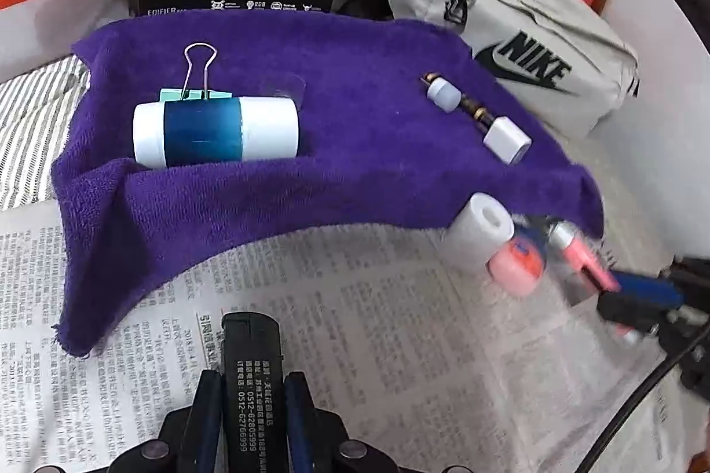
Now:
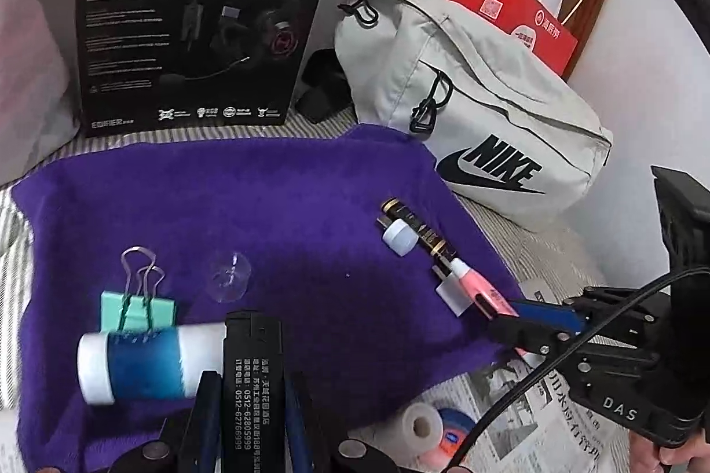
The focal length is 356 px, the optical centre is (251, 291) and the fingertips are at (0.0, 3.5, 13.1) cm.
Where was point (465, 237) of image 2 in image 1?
[506, 111]
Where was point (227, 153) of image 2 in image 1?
[277, 20]
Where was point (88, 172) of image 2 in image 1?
[147, 29]
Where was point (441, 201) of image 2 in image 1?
[481, 82]
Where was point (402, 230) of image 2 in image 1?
[444, 86]
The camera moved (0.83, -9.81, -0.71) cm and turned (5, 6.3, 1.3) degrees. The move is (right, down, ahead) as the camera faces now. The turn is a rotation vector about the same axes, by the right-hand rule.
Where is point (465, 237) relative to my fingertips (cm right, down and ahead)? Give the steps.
Same point in image 1: (506, 111)
Lens distortion: too large to triangulate
Estimated depth ≈ 26.7 cm
Right of the camera ≈ 18.7 cm
Down from the camera ≈ -4.7 cm
From the fingertips = (right, down, depth) - fingertips = (18.7, -4.7, 26.7) - (0.0, 3.5, 13.1) = (18.7, -8.2, 13.6) cm
Between the fingers? no
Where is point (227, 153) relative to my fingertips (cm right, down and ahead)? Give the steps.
Same point in image 1: (277, 20)
Lens distortion: too large to triangulate
Estimated depth ≈ 26.0 cm
Right of the camera ≈ -1.8 cm
Down from the camera ≈ -10.7 cm
From the fingertips = (right, down, depth) - fingertips = (-1.8, -10.7, 26.0) - (0.0, 3.5, 13.1) = (-1.8, -14.2, 12.9) cm
Between the fingers? no
